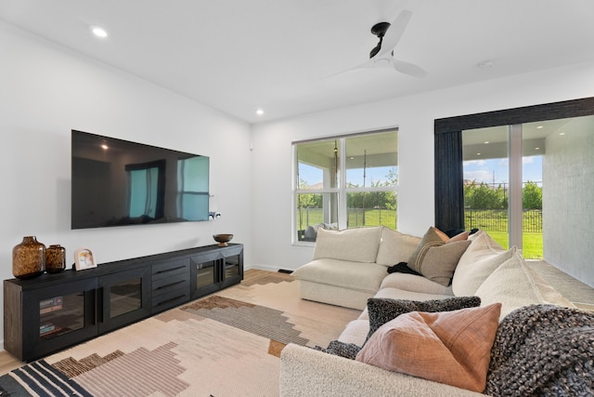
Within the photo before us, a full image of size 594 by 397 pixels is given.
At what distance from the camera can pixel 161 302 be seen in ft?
9.62

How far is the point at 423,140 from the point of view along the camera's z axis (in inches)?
149

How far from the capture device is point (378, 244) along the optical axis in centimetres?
342

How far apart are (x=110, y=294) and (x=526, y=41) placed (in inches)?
174

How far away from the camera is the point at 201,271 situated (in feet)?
11.4

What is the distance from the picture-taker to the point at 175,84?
3.43 meters

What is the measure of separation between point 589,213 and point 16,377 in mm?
5325

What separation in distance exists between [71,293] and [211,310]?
4.11ft

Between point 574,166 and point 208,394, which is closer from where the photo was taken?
point 208,394

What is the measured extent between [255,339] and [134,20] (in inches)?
111

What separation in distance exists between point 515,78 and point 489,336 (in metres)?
3.64

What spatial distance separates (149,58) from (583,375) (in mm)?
3553

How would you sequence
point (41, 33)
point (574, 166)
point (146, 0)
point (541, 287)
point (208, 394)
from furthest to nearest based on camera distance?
point (574, 166) > point (41, 33) > point (146, 0) > point (208, 394) > point (541, 287)

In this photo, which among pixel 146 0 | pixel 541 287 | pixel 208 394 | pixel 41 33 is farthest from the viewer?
pixel 41 33

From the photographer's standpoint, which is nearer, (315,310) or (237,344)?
(237,344)

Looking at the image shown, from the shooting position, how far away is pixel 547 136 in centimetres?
326

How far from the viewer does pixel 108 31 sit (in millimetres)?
2377

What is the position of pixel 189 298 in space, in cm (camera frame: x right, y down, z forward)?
(-126, 117, 325)

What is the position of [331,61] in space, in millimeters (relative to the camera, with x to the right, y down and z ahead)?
(366, -1433, 2912)

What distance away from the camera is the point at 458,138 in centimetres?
359

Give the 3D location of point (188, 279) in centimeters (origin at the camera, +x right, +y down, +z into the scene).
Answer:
(-127, 95, 325)

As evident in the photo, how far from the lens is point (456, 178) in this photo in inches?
141

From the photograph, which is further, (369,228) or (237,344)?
(369,228)
